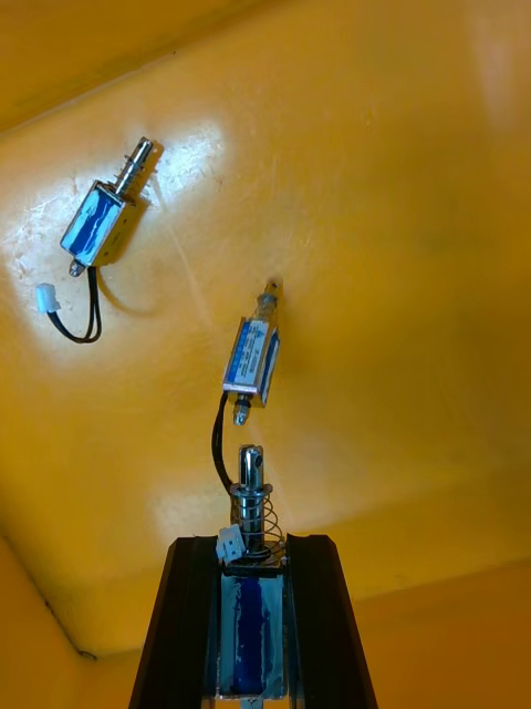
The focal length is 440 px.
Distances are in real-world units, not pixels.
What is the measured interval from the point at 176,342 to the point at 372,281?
89 mm

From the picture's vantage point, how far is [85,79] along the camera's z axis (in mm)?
159

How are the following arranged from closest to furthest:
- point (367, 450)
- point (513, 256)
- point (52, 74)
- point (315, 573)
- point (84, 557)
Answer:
1. point (315, 573)
2. point (52, 74)
3. point (513, 256)
4. point (367, 450)
5. point (84, 557)

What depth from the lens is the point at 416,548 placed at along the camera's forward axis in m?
0.218

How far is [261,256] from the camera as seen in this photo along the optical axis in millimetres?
181

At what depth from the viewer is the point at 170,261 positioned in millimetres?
184

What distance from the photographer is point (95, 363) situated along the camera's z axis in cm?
20.1

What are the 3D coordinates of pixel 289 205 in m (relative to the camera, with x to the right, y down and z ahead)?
(0.014, -0.055, 0.174)

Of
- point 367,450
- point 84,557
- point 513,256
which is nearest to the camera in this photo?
point 513,256

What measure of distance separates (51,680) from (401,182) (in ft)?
1.001

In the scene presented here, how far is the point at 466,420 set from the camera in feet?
0.641

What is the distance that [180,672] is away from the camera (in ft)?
0.220

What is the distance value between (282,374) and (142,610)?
0.165 meters

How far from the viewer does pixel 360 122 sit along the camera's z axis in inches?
6.42

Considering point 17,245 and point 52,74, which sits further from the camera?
point 17,245

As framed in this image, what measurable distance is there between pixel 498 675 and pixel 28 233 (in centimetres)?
27.2

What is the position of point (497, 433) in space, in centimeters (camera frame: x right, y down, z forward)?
(11.0, 4.1, 19.6)

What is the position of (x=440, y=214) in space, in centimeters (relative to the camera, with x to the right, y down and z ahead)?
(7.3, -5.1, 17.1)

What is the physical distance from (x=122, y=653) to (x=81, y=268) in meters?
0.228

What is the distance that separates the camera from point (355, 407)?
19.8 cm

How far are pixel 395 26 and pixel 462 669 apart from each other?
0.259 meters

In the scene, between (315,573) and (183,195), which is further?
(183,195)

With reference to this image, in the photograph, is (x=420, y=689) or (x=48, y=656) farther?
(x=48, y=656)
